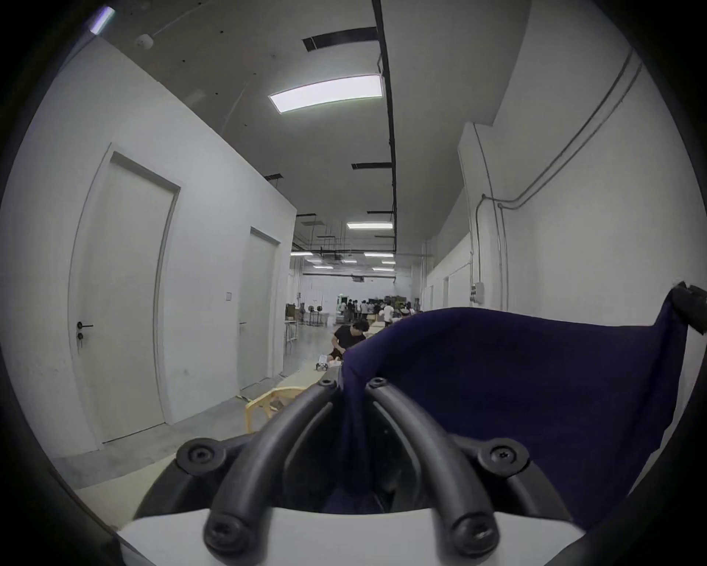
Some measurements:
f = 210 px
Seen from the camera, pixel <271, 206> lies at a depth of 297 centimeters.
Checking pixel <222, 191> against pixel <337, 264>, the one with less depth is pixel <222, 191>.
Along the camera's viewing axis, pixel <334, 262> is 787 centimeters out.
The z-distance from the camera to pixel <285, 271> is 358 centimeters.
